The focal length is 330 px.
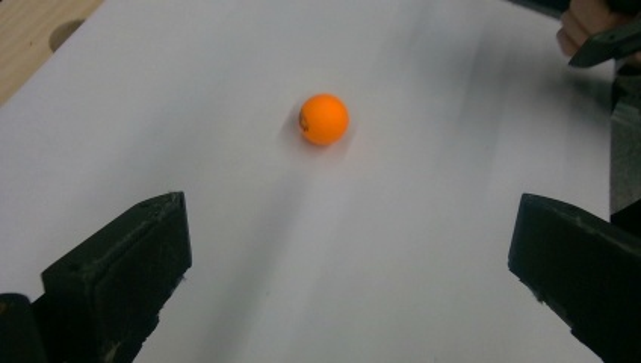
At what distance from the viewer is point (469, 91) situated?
0.326m

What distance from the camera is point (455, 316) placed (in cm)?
24.3

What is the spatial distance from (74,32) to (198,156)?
0.175m

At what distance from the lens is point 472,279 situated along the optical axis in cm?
25.5

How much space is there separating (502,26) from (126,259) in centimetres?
43.4

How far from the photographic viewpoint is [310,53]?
1.054 ft

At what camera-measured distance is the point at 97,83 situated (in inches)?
11.07

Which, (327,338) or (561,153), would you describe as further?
(561,153)

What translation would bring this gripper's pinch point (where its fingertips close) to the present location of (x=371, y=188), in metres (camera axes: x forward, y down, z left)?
(0.161, -0.002, -0.033)

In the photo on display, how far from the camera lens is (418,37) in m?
0.346

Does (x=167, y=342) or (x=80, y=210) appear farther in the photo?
(x=80, y=210)

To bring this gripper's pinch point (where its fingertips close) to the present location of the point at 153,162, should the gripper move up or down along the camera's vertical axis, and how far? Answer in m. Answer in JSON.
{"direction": "up", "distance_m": 0.023}

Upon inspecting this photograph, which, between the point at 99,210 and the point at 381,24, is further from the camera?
the point at 381,24

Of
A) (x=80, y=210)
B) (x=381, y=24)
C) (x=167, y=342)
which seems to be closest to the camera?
(x=167, y=342)

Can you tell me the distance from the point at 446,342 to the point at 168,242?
22.8cm

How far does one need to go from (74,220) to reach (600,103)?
19.52 inches

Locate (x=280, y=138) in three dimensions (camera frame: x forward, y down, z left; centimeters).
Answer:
(28.2, -3.7, 3.4)

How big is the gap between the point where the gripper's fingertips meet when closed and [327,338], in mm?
152

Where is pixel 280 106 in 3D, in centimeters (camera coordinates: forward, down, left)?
(29.4, -6.7, 3.6)

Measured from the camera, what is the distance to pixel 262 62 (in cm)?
31.0

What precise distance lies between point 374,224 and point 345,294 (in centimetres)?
5.9

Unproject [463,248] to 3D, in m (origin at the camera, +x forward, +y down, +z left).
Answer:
(0.264, 0.054, -0.115)

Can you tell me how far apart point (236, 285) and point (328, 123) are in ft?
0.448

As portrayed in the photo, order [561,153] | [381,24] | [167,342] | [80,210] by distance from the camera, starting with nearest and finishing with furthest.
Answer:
[167,342]
[80,210]
[561,153]
[381,24]

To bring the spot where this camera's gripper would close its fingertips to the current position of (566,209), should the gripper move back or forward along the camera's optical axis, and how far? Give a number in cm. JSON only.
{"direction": "back", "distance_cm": 4.6}

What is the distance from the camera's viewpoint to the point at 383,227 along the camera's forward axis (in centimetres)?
26.3

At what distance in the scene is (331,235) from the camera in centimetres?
25.5
